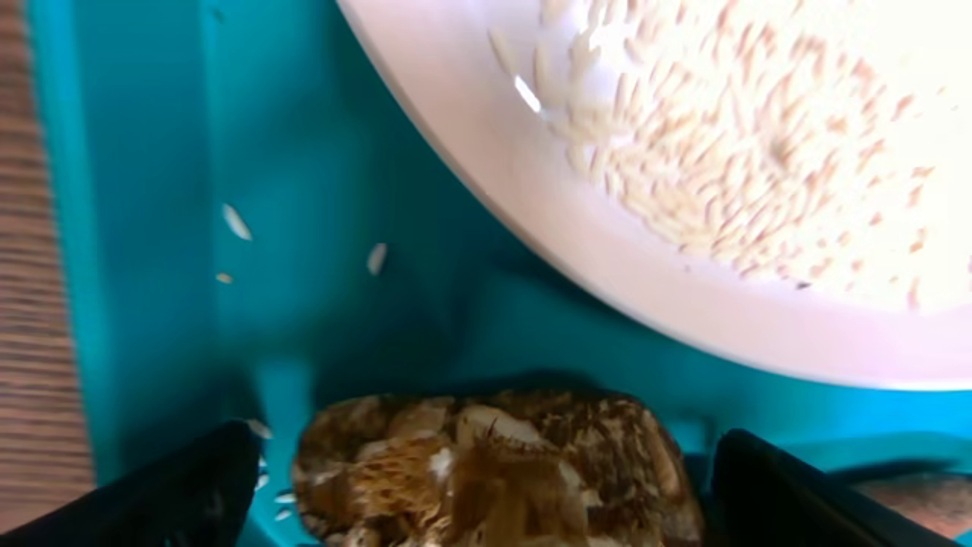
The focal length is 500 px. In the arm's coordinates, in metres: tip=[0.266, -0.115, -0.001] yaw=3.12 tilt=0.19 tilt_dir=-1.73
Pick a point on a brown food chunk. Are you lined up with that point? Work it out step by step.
Brown food chunk: at (485, 467)
Where the gripper would land: (482, 449)
Offset right in the image: about 0.000 m
Offset up in the image: about 0.006 m (measured parallel to the ground, though from here the point appears below the landing spot)
Image right, in the arm's axes = (cos(yaw), sin(yaw)) = (cos(3.12), sin(3.12)) = (-1.000, 0.022)
Image up, in the arm's axes = (-sin(yaw), cos(yaw)) = (-0.022, -1.000)
Move = offset right * image right + offset up * image up = 0.000 * (-1.000, 0.022) + 0.006 * (-0.022, -1.000) = (0.000, -0.006) m
Target = tip + move = (0.266, -0.115) + (0.000, -0.006) = (0.266, -0.121) m
Distance to move = sqrt(0.000^2 + (-0.006)^2) = 0.006 m
Lined up (within 0.02 m)? 0.006 < 0.02, so yes
